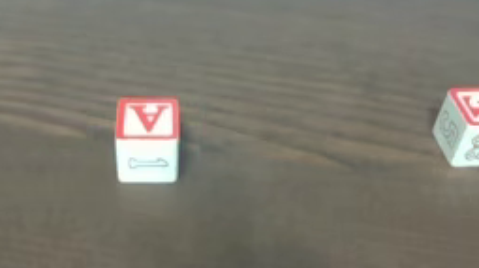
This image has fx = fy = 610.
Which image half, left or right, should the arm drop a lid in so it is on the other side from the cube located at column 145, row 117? right
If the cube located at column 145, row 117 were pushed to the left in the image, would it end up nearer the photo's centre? no
